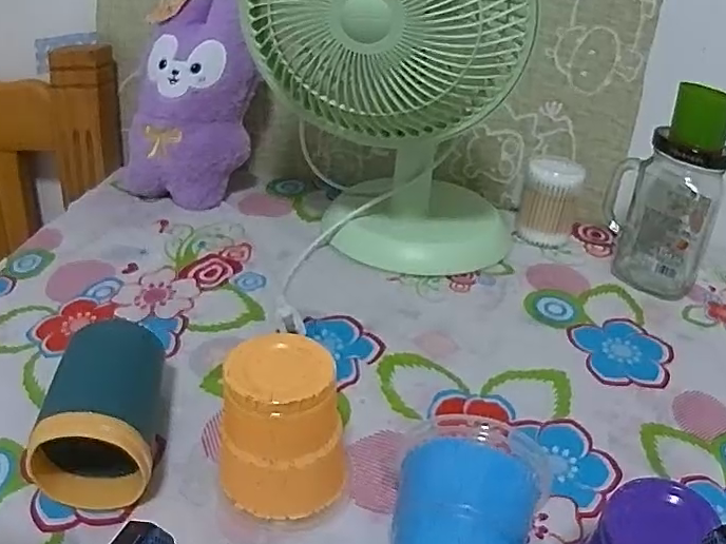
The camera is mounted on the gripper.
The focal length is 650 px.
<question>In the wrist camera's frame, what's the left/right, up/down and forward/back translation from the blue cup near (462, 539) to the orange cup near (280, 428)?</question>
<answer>80 mm left, then 43 mm up, then 21 mm forward</answer>
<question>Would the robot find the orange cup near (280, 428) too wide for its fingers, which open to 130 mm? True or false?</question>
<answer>false</answer>
